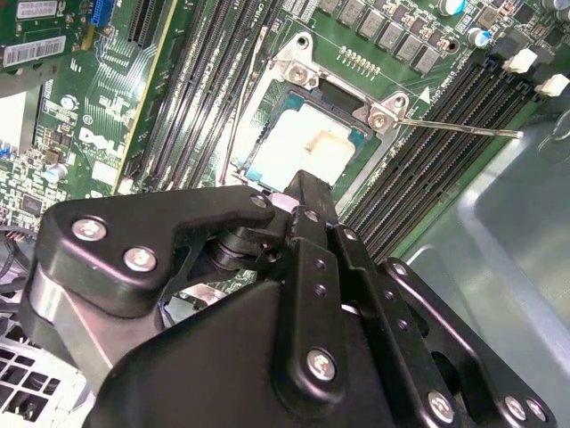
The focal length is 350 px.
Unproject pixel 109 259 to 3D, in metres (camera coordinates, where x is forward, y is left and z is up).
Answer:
(0.064, 0.032, -0.009)

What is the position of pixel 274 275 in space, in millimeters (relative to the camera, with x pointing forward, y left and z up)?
(99, 3, -18)

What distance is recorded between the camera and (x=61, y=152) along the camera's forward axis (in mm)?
200

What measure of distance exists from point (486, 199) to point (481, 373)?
12.8 centimetres

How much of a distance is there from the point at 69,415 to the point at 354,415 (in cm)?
24.0

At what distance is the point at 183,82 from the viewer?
6.89 inches

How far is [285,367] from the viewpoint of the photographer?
60mm

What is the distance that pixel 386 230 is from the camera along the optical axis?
0.22m

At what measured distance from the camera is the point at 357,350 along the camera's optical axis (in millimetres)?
80

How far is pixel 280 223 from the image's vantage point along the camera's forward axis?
0.12 metres

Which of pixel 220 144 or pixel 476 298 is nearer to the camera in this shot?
pixel 476 298

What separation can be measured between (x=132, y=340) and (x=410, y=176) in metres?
0.17

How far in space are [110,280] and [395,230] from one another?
18.4 cm

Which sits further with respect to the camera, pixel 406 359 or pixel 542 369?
pixel 542 369

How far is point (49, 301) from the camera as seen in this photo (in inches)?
2.69

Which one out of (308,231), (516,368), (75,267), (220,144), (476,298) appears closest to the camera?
(75,267)

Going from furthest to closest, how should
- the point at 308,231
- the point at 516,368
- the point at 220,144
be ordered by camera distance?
the point at 220,144
the point at 516,368
the point at 308,231

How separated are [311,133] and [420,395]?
137mm

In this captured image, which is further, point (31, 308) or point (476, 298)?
point (476, 298)

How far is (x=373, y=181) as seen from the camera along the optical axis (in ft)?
0.66

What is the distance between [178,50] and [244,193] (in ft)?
0.30

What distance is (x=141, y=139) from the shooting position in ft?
0.57

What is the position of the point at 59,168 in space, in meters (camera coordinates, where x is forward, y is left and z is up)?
(0.202, 0.130, 0.026)
